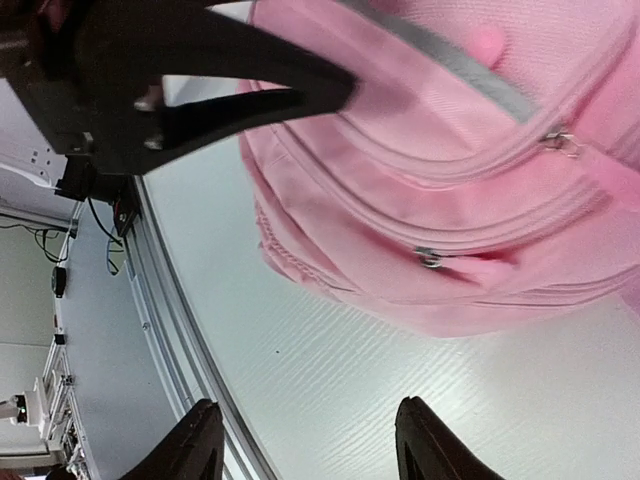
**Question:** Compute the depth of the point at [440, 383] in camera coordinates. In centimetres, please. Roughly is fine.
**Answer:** 21 centimetres

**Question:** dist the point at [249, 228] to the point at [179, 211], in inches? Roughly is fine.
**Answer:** 6 inches

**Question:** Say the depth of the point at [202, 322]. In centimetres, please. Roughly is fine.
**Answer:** 37 centimetres

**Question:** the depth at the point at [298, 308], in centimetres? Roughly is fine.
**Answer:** 30 centimetres

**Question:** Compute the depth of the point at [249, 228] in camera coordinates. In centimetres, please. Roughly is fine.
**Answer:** 35 centimetres

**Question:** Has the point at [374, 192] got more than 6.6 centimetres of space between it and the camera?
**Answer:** Yes

